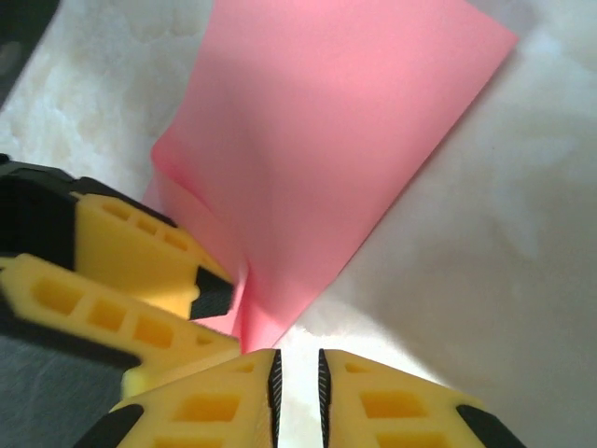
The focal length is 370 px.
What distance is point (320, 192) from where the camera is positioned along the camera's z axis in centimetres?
11.5

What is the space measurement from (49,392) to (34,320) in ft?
0.048

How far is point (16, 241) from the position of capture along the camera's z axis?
0.396 ft

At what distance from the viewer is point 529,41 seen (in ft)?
0.258

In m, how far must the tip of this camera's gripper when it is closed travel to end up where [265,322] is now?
0.042

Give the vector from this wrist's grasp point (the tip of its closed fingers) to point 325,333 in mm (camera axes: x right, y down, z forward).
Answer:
(8, -1, 24)

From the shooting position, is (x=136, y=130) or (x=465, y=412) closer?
(x=465, y=412)

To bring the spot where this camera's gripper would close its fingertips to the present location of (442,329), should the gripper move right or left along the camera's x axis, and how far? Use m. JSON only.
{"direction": "right", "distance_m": 0.037}

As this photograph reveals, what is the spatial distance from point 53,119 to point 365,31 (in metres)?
0.228

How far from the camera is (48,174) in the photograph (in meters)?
0.125

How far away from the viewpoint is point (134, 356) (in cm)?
8.1

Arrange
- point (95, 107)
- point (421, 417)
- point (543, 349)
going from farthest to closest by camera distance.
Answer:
point (95, 107), point (543, 349), point (421, 417)

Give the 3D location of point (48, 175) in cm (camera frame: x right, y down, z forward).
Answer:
(-8.5, -1.8, 12.4)

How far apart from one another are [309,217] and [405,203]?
0.106 ft

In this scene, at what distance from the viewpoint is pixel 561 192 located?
0.254ft

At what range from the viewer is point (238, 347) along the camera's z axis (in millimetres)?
107

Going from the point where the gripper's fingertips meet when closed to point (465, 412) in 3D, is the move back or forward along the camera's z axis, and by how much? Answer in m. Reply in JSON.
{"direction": "back", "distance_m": 0.033}

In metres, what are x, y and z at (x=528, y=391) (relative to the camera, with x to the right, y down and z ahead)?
(0.053, 0.038, 0.084)

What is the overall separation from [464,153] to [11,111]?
34.3cm

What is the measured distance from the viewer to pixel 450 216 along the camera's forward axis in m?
0.092

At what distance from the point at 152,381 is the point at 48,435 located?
0.024m

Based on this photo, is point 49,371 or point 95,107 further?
point 95,107

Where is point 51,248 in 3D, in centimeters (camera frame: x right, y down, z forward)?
(-8.4, 0.7, 12.4)

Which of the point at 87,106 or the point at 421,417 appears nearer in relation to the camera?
the point at 421,417

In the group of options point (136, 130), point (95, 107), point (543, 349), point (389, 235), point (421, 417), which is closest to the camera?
point (421, 417)

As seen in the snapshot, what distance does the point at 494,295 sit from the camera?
0.284ft
